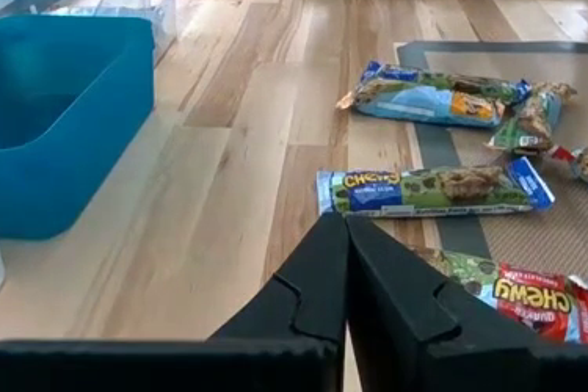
Relative to the hand, does the square blue plastic bin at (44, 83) fall on the left or right?
left

Along the approach axis only, how far from the fingertips to the square blue plastic bin? Use metres. Round it.
0.32 m

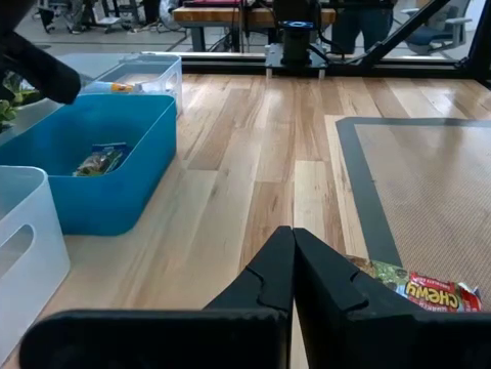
Relative to the hand, does the blue bin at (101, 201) fall on the left or right?
left

Along the approach axis only, how far from the fingertips to the blue bin? Use metres. Round it.
0.16 m

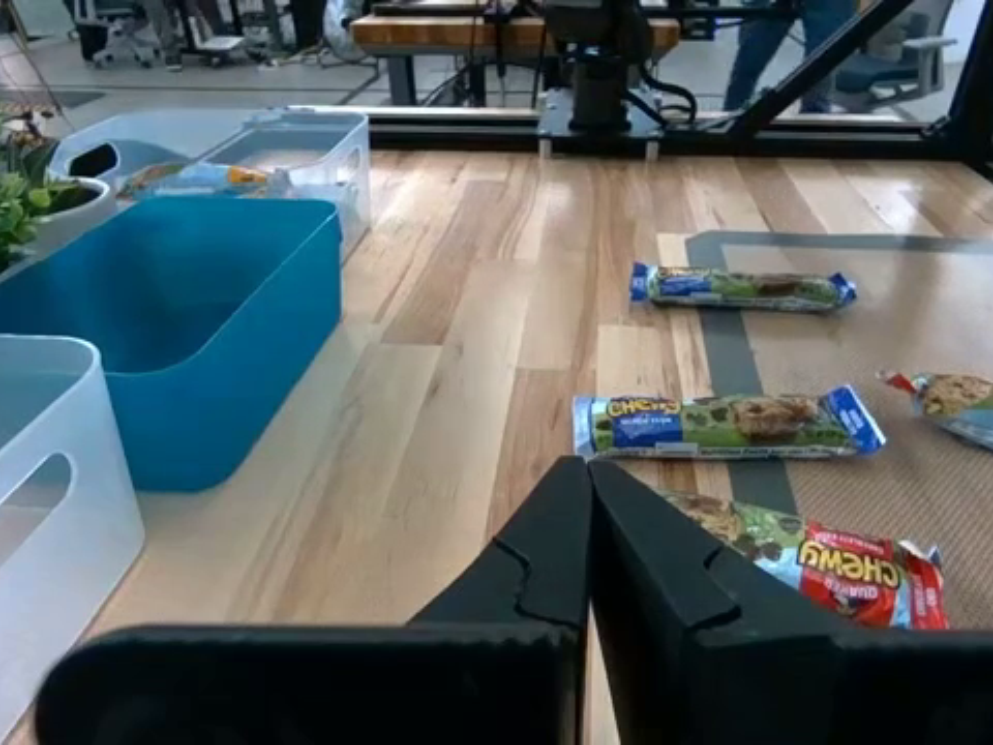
Relative to the hand, does the green granola bar wrapper at (807, 292) fall on the left or right?
right

Along the approach axis only, how far from the fingertips to the square blue plastic bin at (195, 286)? Use metres. Round it.
0.32 m

